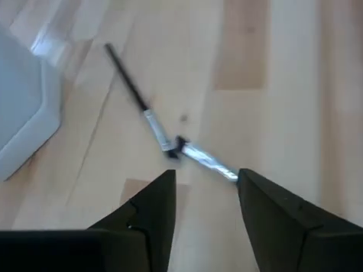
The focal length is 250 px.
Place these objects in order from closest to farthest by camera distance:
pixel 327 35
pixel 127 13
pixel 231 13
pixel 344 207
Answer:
1. pixel 344 207
2. pixel 327 35
3. pixel 231 13
4. pixel 127 13

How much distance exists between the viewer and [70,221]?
0.572 ft

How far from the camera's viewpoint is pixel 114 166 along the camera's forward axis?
0.183m

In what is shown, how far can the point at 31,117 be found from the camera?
0.657ft

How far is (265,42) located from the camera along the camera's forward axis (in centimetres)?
19.2

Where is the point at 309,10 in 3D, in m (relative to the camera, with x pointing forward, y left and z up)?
(0.193, -0.101, 0.099)

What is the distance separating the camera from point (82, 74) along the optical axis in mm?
244

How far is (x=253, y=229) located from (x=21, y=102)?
19.0 centimetres

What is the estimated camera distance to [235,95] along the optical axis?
7.04 inches

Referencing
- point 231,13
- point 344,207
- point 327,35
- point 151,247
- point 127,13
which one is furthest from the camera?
point 127,13

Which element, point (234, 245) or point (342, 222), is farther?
point (234, 245)

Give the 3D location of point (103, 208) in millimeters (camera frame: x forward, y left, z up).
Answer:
(171, 54, -50)

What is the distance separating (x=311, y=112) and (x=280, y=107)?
0.019 meters

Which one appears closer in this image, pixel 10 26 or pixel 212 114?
pixel 212 114

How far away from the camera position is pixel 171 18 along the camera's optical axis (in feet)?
0.789

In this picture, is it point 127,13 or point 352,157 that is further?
point 127,13

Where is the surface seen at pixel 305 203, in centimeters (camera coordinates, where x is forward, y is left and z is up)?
(7.2, -3.7, -2.0)

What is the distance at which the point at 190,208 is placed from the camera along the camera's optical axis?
152 mm

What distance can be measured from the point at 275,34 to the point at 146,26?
0.411 feet

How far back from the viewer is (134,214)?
0.212 feet

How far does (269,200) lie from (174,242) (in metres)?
0.090

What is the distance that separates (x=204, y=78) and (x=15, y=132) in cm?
15.5

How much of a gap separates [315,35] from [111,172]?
181 mm
